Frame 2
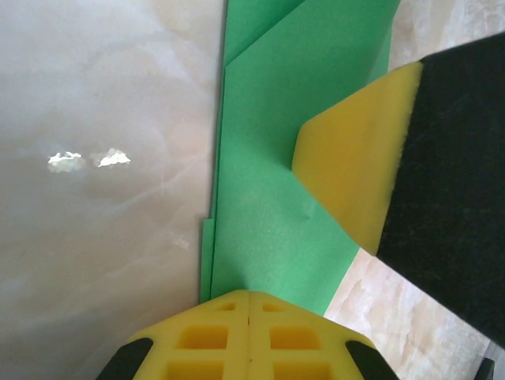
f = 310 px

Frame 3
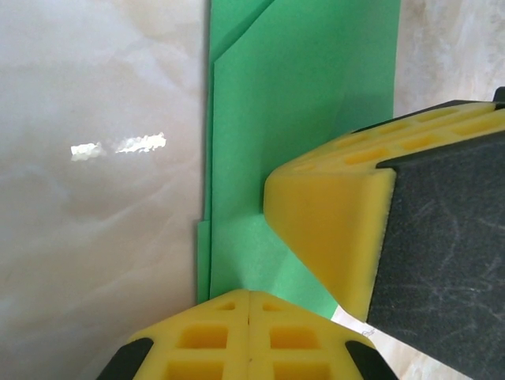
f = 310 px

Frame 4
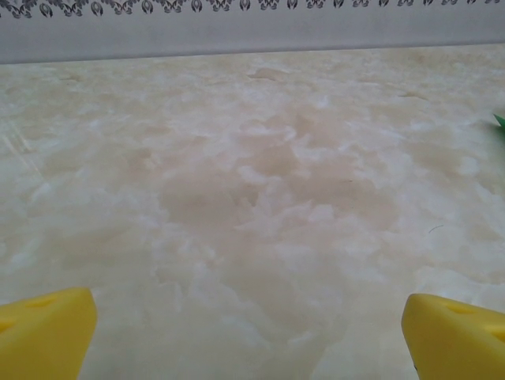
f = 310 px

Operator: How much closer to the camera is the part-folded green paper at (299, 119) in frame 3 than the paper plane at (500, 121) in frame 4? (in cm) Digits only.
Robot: 17.7
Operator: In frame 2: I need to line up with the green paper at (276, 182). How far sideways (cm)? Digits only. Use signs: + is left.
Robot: -0.8
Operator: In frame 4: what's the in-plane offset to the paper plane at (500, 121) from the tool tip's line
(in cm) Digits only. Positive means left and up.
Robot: (-22.5, 0.9)
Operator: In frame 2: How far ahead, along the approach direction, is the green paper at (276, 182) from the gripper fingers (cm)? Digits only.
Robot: 1.9
